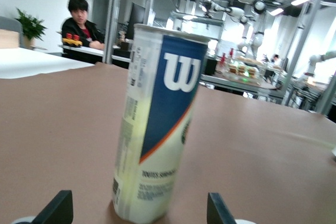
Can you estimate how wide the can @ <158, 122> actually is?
Approximately 6.9 cm

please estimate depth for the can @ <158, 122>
Approximately 21.4 cm

